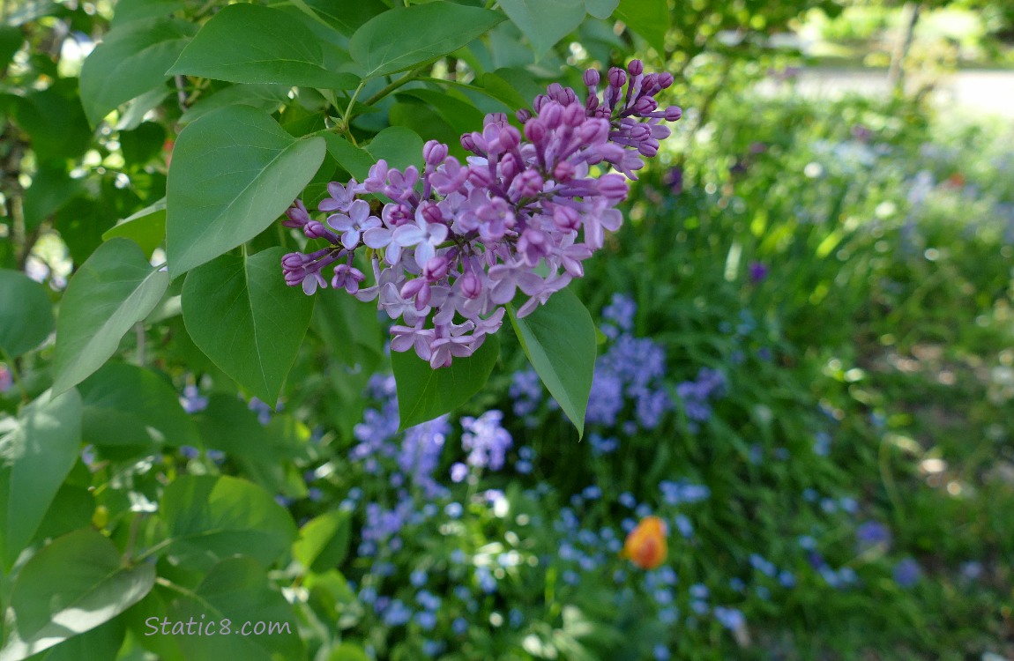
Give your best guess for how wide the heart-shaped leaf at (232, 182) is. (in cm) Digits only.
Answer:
4.5
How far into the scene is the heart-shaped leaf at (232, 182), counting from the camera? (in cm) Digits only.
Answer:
33.5
